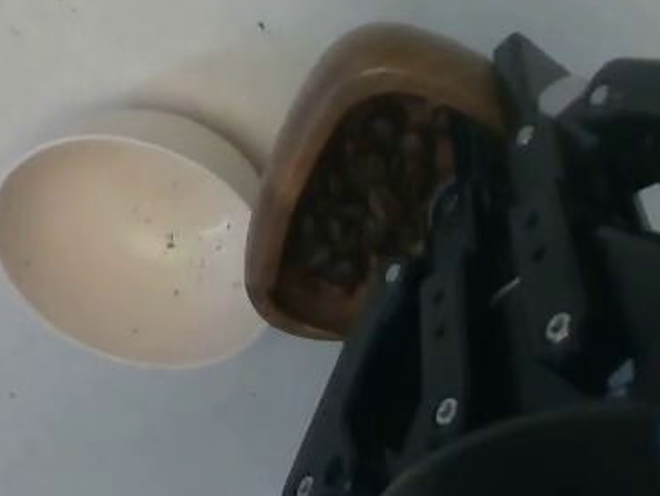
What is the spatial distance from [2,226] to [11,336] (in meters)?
0.13

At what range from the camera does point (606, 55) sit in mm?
405

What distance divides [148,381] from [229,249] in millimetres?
115

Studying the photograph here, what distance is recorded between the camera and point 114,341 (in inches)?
18.83

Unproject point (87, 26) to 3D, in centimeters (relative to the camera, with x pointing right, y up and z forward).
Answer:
(-9.6, 8.8, 44.1)

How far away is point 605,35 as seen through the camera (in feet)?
1.31

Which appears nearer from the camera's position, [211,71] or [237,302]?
[211,71]

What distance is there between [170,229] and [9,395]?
0.17 metres

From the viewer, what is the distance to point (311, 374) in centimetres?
54.1

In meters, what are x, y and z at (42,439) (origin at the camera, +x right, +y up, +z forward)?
(-0.158, -0.105, 0.612)

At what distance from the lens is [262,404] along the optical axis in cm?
56.2

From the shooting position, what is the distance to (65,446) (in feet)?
2.00

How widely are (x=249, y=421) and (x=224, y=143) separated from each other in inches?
7.41

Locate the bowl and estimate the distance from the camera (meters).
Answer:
(118, 240), 0.492 meters

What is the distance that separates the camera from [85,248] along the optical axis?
485 millimetres

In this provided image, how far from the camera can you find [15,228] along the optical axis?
451 millimetres

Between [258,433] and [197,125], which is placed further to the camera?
[258,433]

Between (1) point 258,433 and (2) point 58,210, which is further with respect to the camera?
(1) point 258,433

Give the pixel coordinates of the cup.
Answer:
[347, 179]
